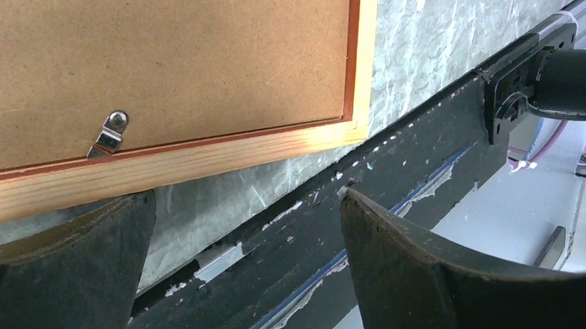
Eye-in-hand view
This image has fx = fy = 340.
Q1. How far does the small metal clip near (104, 148) sit from the gripper fingertips? Report lengths in mm. Leave out the unit.
A1. 61

